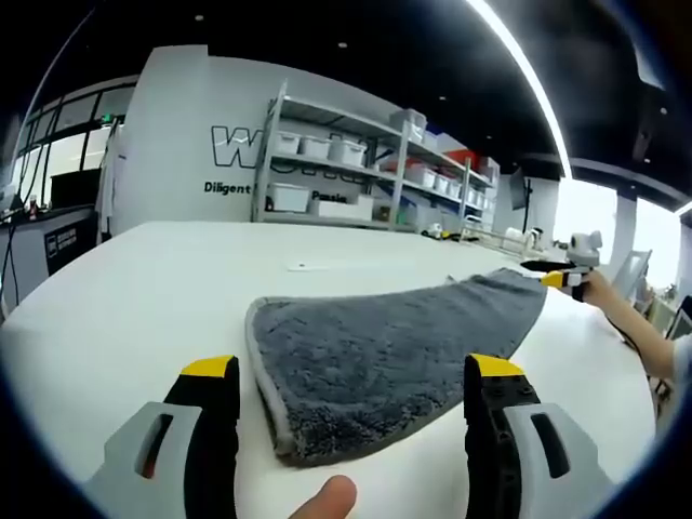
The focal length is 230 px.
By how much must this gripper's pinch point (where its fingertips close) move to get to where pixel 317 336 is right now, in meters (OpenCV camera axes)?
(-0.024, 0.013, 0.051)

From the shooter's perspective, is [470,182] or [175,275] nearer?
[175,275]

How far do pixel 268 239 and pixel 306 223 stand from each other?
2.12 meters

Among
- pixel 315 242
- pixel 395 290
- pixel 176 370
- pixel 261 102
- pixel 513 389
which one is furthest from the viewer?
pixel 261 102

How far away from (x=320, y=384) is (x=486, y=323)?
0.726 ft

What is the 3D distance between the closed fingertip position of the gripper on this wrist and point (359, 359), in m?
0.04

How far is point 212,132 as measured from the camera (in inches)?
73.72

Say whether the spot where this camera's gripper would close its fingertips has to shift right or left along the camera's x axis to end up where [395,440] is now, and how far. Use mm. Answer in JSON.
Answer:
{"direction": "right", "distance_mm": 27}

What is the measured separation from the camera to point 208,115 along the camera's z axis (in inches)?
69.67

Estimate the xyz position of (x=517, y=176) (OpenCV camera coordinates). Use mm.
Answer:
(1624, -793, 1694)

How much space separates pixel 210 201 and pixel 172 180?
0.53 m

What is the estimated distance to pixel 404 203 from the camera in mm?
3523

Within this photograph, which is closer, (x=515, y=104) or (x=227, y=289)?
(x=227, y=289)

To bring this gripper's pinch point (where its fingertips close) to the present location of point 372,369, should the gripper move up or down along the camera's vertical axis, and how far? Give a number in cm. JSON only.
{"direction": "down", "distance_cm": 2.7}

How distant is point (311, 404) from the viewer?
3.87 inches

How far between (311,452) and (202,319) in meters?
0.17

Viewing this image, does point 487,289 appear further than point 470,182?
No

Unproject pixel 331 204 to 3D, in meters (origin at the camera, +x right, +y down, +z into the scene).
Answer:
(-0.205, -0.572, 2.414)

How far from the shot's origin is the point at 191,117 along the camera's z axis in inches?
65.47

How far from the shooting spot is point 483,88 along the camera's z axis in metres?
2.02

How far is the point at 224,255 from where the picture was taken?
0.39 meters

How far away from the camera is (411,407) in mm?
109

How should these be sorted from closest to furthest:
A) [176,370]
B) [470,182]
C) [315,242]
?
1. [176,370]
2. [315,242]
3. [470,182]

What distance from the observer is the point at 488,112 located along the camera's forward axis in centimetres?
260.6

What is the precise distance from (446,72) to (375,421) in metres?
3.19

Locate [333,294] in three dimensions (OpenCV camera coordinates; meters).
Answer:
(-0.023, 0.048, 0.303)

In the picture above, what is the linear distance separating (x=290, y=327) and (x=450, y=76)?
3200 mm
